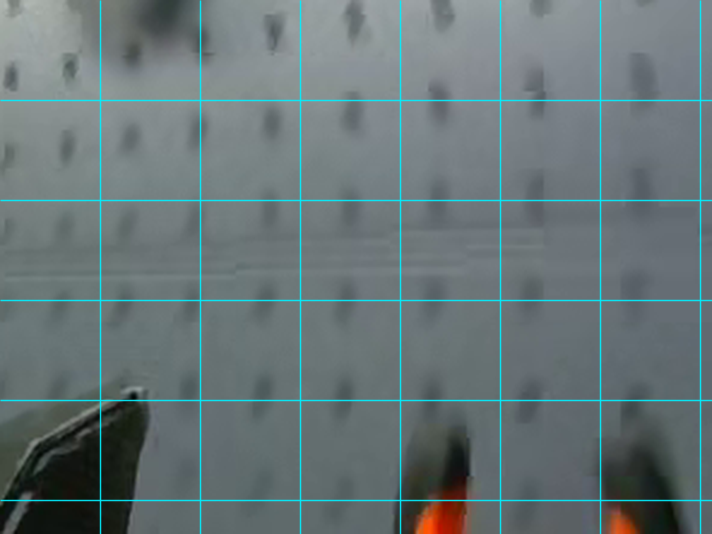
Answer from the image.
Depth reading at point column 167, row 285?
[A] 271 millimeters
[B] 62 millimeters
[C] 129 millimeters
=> [A] 271 millimeters
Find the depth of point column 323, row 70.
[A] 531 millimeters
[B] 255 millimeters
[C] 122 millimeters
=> [B] 255 millimeters
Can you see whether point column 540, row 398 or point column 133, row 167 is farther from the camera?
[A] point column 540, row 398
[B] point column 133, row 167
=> [B] point column 133, row 167
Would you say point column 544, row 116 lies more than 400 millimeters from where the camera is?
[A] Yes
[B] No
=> [B] No
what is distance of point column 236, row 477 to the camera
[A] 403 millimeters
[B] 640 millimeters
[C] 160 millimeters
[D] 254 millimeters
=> [D] 254 millimeters
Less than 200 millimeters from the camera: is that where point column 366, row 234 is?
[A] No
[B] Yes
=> [A] No
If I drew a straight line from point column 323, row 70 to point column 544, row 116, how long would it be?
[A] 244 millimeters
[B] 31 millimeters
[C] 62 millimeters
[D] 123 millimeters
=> [C] 62 millimeters
